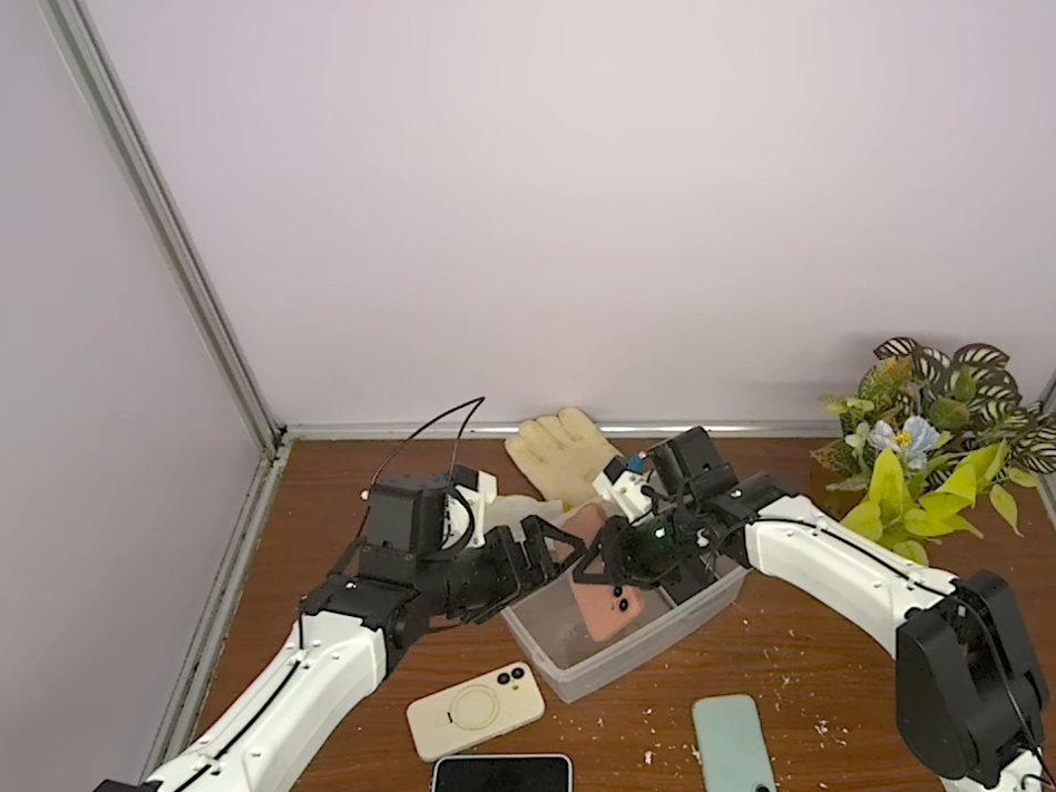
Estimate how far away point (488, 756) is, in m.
0.93
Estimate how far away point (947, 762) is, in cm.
57.0
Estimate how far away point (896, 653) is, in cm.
56.6
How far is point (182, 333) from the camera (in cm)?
106.1
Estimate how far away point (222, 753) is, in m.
0.47
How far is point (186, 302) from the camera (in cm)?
104.8
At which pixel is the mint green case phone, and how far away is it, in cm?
(739, 761), 90.4 cm
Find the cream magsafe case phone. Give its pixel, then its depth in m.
(458, 720), 0.932 m
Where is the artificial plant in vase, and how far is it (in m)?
(928, 441), 0.843 m
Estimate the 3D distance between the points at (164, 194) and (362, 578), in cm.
60.3
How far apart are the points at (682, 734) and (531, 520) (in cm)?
34.1
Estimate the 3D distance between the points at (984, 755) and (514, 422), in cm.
84.3
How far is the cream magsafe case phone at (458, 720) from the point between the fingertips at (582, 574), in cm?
22.1
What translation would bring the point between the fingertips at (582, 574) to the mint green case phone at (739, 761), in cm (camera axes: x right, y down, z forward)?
17.6, 20.7, -2.2
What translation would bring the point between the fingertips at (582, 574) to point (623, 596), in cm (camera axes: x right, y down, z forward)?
4.6, 1.9, -6.0
